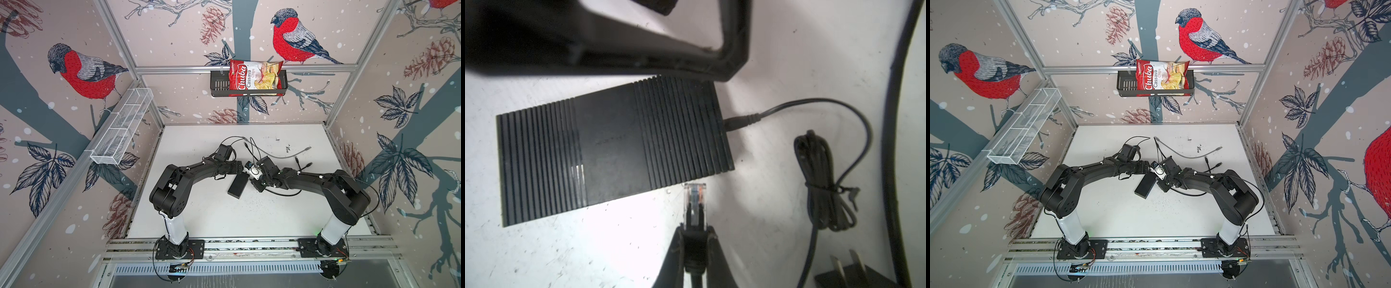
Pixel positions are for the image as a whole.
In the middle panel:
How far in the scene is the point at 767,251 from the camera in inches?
4.43

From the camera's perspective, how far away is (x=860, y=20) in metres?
0.131

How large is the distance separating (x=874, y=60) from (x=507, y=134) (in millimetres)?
271

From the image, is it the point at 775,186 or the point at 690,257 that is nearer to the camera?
the point at 690,257

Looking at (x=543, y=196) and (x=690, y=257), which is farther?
(x=543, y=196)

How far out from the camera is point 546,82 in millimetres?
134

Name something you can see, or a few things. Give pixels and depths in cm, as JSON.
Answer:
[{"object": "black switch", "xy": [612, 155], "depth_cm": 10.2}]

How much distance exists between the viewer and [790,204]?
11.6 cm

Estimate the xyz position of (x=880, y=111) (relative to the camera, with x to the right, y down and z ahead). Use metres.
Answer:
(0.140, -0.021, 0.121)

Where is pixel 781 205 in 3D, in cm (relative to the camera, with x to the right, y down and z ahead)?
(6.2, 4.3, 11.6)

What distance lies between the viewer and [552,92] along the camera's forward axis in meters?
0.133

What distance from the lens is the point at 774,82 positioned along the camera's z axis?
12.7 centimetres

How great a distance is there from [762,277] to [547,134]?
17.0cm

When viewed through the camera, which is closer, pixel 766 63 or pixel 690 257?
pixel 690 257

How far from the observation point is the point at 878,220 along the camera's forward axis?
11.2 cm

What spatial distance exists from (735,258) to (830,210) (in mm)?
67

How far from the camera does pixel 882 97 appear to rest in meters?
0.123

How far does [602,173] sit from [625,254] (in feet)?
0.197
